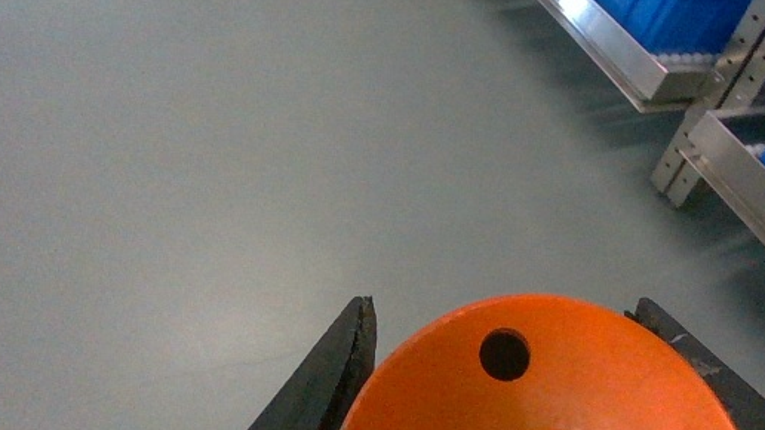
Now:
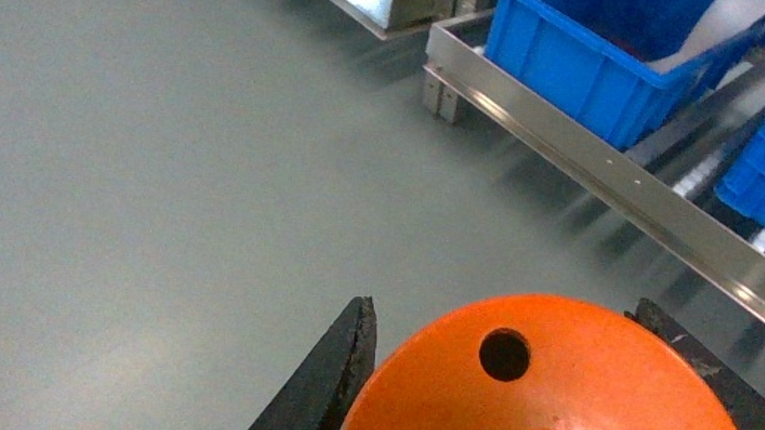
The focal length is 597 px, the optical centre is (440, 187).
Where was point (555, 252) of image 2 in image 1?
out of view
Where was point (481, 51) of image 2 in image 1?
[755, 152]
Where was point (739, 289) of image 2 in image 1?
out of view
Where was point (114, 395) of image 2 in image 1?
hidden
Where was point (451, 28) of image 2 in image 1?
[725, 120]
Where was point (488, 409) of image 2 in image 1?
moved
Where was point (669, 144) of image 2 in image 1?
out of view
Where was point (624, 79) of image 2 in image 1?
out of view
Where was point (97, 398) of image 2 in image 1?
hidden
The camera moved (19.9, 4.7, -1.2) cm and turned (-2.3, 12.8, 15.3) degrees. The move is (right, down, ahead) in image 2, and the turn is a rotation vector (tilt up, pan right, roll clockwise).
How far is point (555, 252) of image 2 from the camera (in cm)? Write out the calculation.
Match in image 1: out of view, so can't triangulate
Estimated depth ≈ 132.0 cm
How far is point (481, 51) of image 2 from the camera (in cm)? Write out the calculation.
Match in image 1: (755, 152)
Lens distortion: small
With the camera's turn undone = (755, 152) rotated by (2.3, -12.8, -15.3) degrees = (582, 73)
Parallax in x = 582 - 481 = 101 px
Pixels from centre = 582 - 440 = 142 px
Depth = (focal length · move right - pixels from centre · move ahead) / parallax = (597 · 19.9 - 142 · (-1.2)) / 101 = (11880.3 - (-170.4)) / 101 = 12050.7 / 101 = 119.3 cm
